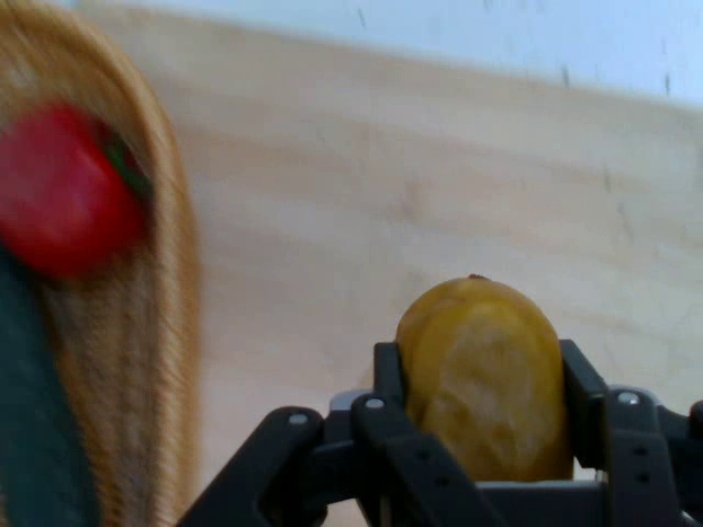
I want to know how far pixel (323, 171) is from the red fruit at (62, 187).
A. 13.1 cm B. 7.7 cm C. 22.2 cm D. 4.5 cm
A.
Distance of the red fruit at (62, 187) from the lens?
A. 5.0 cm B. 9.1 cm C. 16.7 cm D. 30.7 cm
D.
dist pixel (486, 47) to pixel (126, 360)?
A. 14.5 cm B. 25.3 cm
B.
